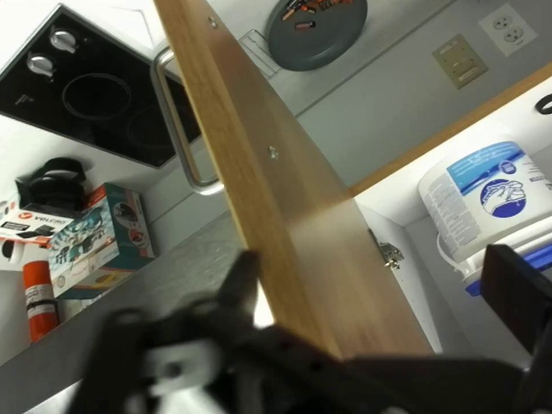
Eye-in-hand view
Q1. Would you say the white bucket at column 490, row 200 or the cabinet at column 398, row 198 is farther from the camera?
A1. The cabinet.

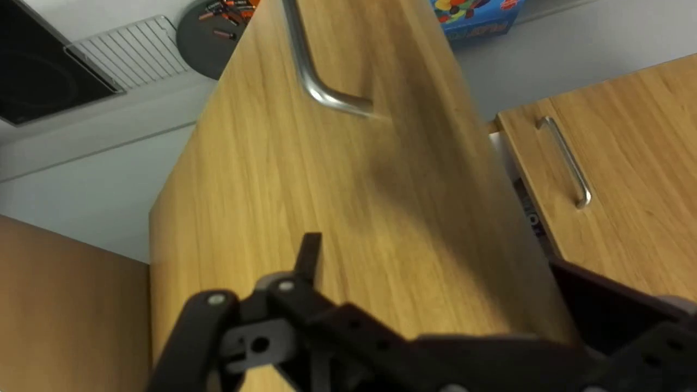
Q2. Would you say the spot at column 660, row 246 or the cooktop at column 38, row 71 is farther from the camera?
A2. The cooktop at column 38, row 71.

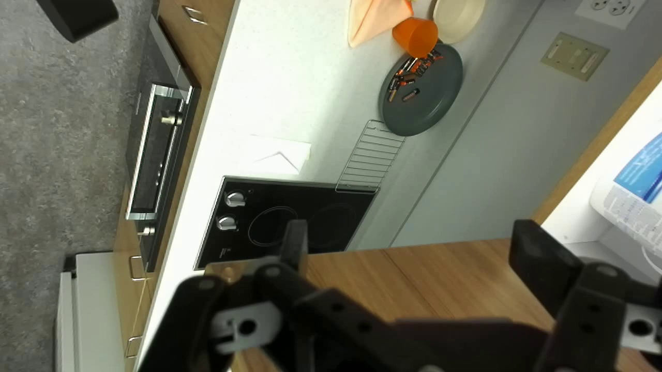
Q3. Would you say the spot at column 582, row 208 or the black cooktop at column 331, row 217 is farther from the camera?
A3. The black cooktop at column 331, row 217.

